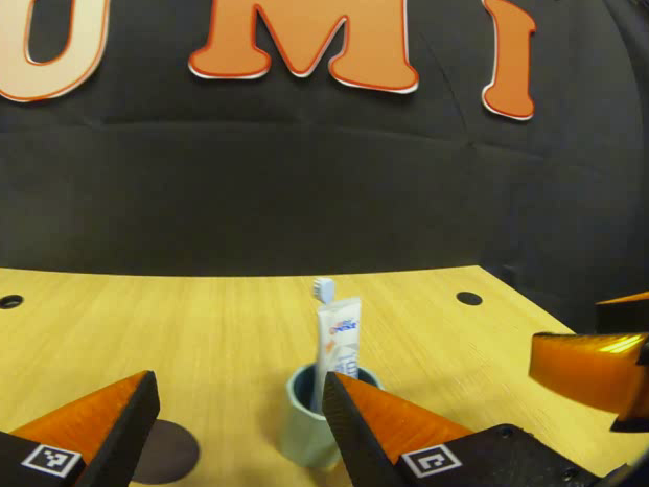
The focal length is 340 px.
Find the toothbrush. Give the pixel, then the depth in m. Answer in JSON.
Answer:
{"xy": [323, 292], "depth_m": 0.261}

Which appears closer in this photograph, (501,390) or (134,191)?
(501,390)

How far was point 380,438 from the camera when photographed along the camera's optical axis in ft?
0.317

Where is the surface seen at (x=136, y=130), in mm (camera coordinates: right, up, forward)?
(-289, 207, 438)

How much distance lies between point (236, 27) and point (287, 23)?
80 mm

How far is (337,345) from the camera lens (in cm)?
24.9

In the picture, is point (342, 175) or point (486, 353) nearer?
point (486, 353)

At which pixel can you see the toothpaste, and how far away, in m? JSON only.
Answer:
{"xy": [339, 345], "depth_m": 0.250}

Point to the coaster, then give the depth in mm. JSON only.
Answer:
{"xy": [165, 451], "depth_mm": 232}

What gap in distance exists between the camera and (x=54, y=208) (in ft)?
1.475

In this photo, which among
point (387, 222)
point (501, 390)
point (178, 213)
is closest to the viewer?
point (501, 390)

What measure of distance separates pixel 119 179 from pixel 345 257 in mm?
442

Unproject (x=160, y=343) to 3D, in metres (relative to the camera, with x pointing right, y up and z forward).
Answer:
(-0.215, -0.159, 0.396)

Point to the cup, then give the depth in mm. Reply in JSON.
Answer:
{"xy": [314, 421], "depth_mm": 215}

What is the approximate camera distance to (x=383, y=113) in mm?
521

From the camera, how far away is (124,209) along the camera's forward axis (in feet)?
1.617

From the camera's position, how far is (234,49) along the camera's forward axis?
41.7cm

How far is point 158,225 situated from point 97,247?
13.4 centimetres

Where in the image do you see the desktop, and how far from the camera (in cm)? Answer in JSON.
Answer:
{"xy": [159, 341], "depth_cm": 40.0}

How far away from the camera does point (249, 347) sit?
42.0cm

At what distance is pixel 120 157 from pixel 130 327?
1.024ft

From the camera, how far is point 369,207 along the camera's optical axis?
600 millimetres
